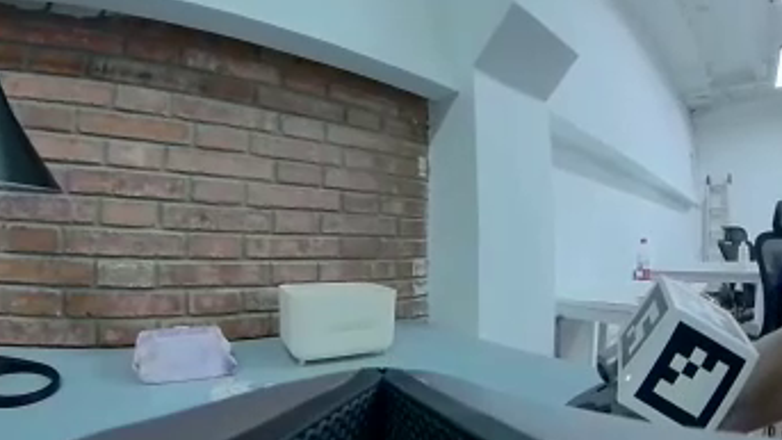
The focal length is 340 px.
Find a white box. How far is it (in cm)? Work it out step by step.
Location: (327, 320)
Edges: (280, 324), (392, 318)
Size in the image = sqrt((392 - 280)^2 + (324 - 318)^2) = 112 px
True size ≈ 20.4 cm
Depth = focal length * true size / size in the image = 340 * 20.4 / 112 = 61.9 cm
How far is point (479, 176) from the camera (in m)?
0.879
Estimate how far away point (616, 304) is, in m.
1.020
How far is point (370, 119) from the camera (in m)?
0.923
